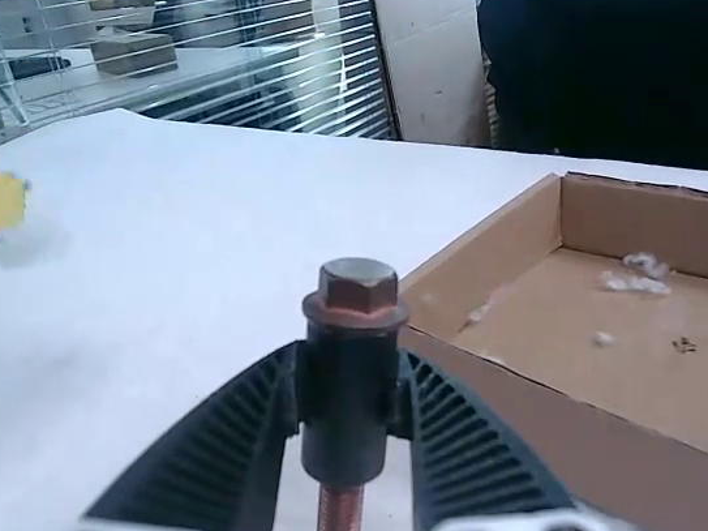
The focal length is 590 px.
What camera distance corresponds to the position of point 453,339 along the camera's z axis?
0.835ft

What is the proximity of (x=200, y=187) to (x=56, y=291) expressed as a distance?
0.159m

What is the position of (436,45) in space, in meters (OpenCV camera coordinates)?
(0.179, -0.481, 1.288)

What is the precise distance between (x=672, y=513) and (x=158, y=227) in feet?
1.128

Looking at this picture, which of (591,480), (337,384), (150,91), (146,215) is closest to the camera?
(337,384)

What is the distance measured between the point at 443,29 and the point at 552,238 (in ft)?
3.650

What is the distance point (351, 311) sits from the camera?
11.3 centimetres

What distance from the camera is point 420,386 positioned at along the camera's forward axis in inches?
4.38

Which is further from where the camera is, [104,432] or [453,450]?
[104,432]

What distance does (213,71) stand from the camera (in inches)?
42.93

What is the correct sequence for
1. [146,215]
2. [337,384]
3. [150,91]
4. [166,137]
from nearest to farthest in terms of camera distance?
1. [337,384]
2. [146,215]
3. [166,137]
4. [150,91]

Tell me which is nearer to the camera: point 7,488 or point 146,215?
point 7,488

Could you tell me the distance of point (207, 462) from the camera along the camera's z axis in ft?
0.299

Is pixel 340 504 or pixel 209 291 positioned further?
pixel 209 291

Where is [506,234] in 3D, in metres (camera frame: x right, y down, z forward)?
(0.071, -0.015, 0.273)

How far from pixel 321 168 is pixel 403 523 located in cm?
34.4

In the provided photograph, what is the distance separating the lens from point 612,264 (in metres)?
0.299

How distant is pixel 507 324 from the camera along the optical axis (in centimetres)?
26.4

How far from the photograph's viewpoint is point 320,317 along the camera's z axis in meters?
0.112

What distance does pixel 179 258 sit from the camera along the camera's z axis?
1.182 ft

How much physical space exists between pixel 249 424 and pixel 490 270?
0.189 meters

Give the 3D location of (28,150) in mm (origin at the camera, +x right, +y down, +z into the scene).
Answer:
(-337, -119, 620)

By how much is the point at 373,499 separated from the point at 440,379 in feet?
0.308
